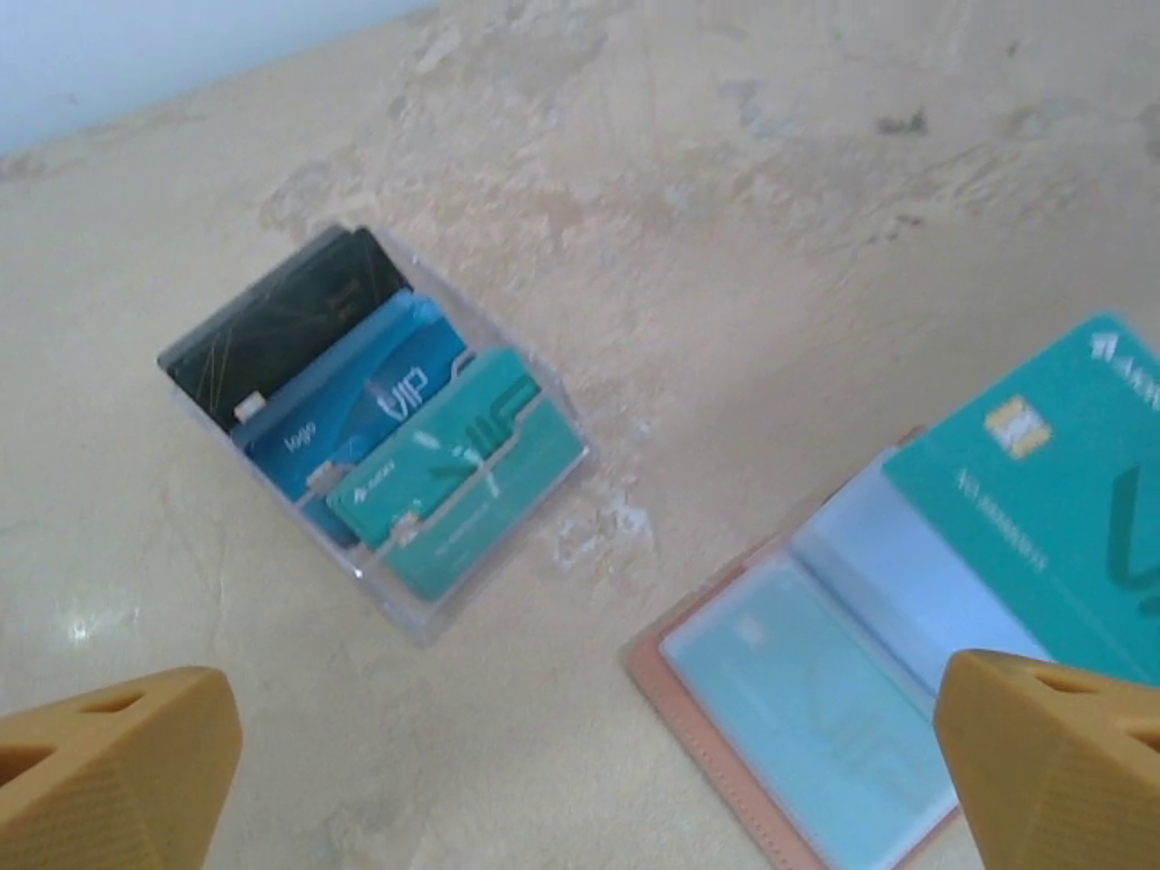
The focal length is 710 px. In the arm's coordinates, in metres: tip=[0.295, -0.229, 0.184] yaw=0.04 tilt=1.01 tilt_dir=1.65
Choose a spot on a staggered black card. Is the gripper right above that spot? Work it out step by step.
Staggered black card: pixel (290, 336)
Spot straight below the gripper: (603, 795)
Offset right in the image: about -0.114 m
Offset up in the image: about 0.148 m
Image right, in the arm's axes = (cos(yaw), sin(yaw)) = (cos(0.04), sin(0.04)) = (0.999, 0.040)
Image up, in the arm's axes = (-sin(yaw), cos(yaw)) = (-0.040, 0.999)
Move = offset right * image right + offset up * image up = -0.114 * (0.999, 0.040) + 0.148 * (-0.040, 0.999) = (-0.120, 0.143) m
New position = tip + move = (0.295, -0.229) + (-0.120, 0.143) = (0.175, -0.086) m
Distance to move = sqrt((-0.120)^2 + 0.143^2) = 0.187 m
Lined up (within 0.02 m)? 0.187 >= 0.02, so no
